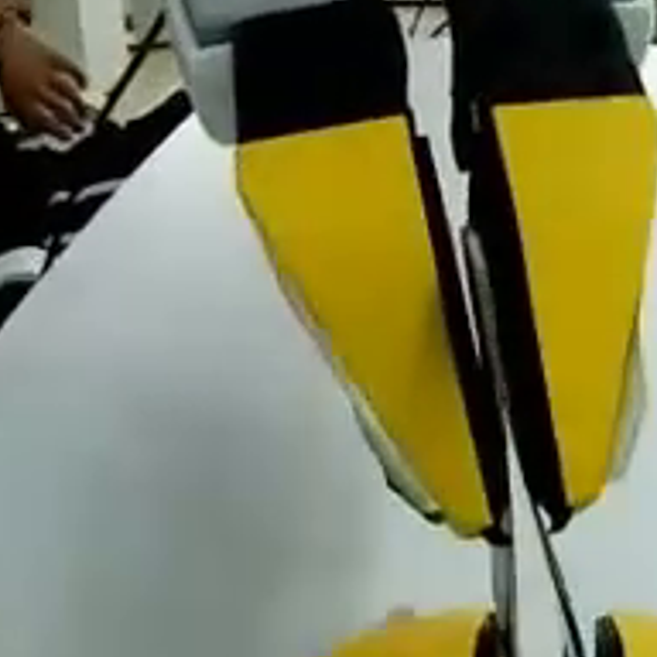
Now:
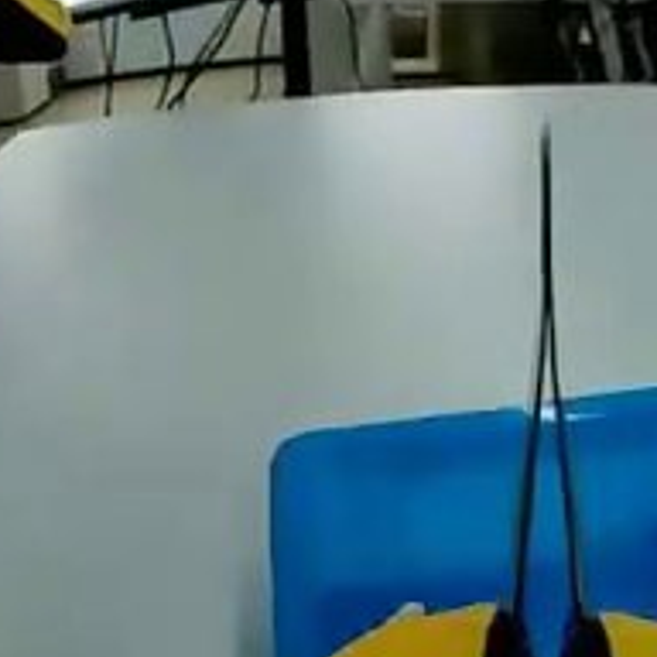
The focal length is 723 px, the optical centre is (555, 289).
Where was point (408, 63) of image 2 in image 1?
hidden
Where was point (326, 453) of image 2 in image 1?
out of view
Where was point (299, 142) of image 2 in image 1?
hidden
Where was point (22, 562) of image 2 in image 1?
hidden
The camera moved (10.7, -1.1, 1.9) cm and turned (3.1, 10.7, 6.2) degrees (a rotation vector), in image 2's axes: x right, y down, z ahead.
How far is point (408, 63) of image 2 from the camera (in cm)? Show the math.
Same point in image 1: hidden, so can't triangulate
Depth ≈ 350.2 cm
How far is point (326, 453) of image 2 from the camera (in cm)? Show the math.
Same point in image 1: out of view, so can't triangulate
Depth ≈ 15.0 cm
